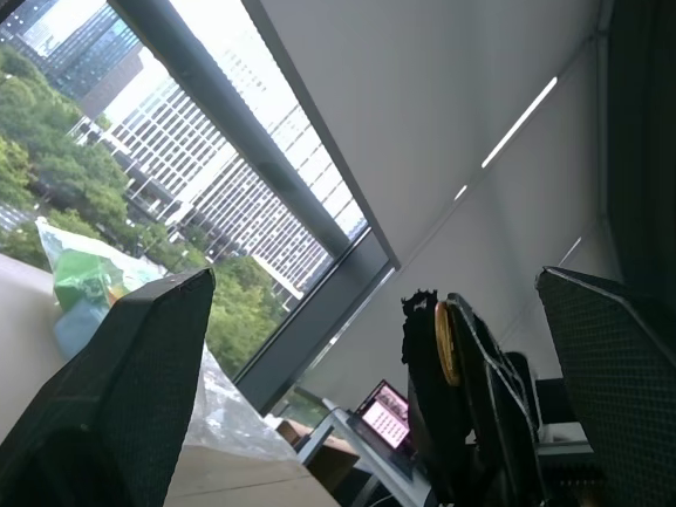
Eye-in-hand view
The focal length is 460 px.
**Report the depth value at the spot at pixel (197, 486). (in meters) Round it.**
0.44

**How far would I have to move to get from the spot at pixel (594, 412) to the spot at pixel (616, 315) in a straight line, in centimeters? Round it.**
2

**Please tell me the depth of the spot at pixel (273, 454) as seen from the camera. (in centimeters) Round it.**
61

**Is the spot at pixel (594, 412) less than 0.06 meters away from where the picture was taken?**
No.

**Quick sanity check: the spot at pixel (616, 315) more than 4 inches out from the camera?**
No.

